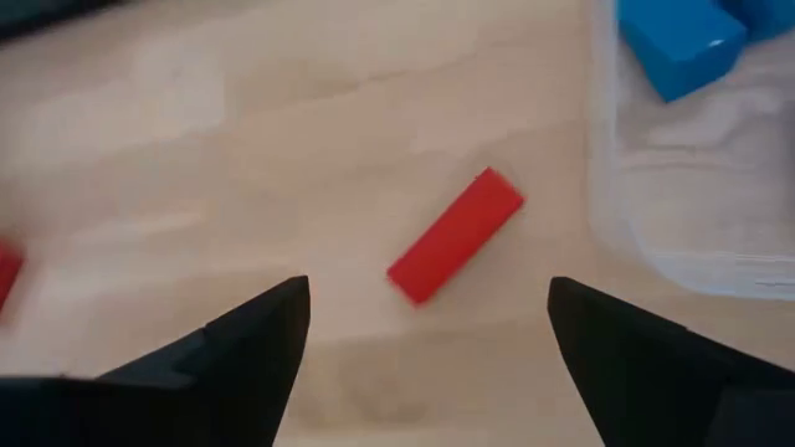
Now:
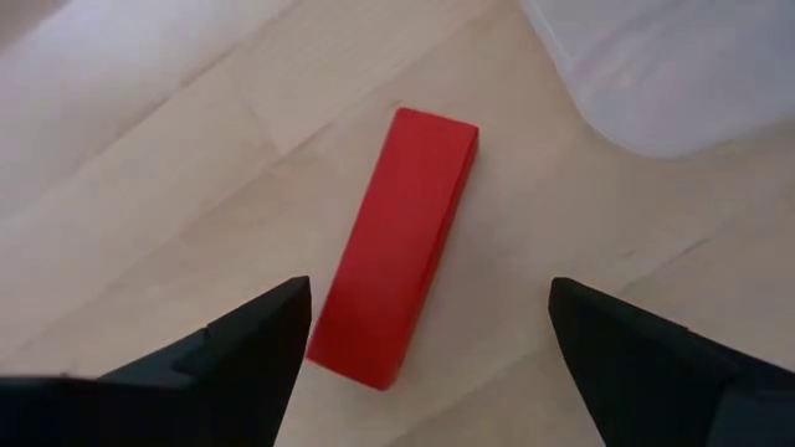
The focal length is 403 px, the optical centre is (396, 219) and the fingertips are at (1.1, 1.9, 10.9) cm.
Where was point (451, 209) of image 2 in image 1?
[491, 232]
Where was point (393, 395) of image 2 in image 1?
[421, 314]
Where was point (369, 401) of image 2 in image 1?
[407, 312]
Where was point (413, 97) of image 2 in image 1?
[497, 156]
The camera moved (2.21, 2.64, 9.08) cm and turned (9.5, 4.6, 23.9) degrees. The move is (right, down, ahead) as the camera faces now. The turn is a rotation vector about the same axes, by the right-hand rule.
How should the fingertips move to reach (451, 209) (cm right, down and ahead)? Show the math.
In image 1: (491, 232)
Lens distortion: small
With the camera's turn undone = (491, 232) rotated by (-9.5, -4.6, -23.9) degrees = (470, 264)
Parallax in y = 264 - 209 = 55 px
Pixels from centre = 264 - 219 = 45 px
Depth = (focal length * move down - pixels from centre * move ahead) / parallax = (403 * 2.64 - 45 * 9.08) / 55 = (1063.92 - 408.6) / 55 = 655.32 / 55 = 11.9 cm
Right of the camera = (x - centre x) * depth / focal length = (451 - 396) * 11.9 / 403 = 1.6 cm
Down from the camera = (y - centre y) * depth / focal length = (209 - 219) * 11.9 / 403 = -0.3 cm
From the fingertips = (right, down, depth) - fingertips = (1.6, -0.3, 11.9) - (1.1, 1.9, 10.9) = (0.5, -2.2, 1.0) cm
Would closing now pinch that exact spot? no
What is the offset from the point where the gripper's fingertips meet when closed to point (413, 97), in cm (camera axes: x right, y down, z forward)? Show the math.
In image 1: (497, 156)
Lens distortion: small
With the camera's turn undone = (497, 156) rotated by (-9.5, -4.6, -23.9) degrees = (443, 194)
Parallax in y = 194 - 97 = 97 px
Pixels from centre = 194 - 219 = -25 px
Depth = (focal length * move down - pixels from centre * move ahead) / parallax = (403 * 2.64 - (-25) * 9.08) / 97 = (1063.92 - (-227)) / 97 = 1290.92 / 97 = 13.3 cm
Right of the camera = (x - centre x) * depth / focal length = (413 - 396) * 13.3 / 403 = 0.6 cm
Down from the camera = (y - centre y) * depth / focal length = (97 - 219) * 13.3 / 403 = -4.0 cm
From the fingertips = (right, down, depth) - fingertips = (0.6, -4.0, 13.3) - (1.1, 1.9, 10.9) = (-0.5, -5.9, 2.4) cm
Would closing now pinch that exact spot? no
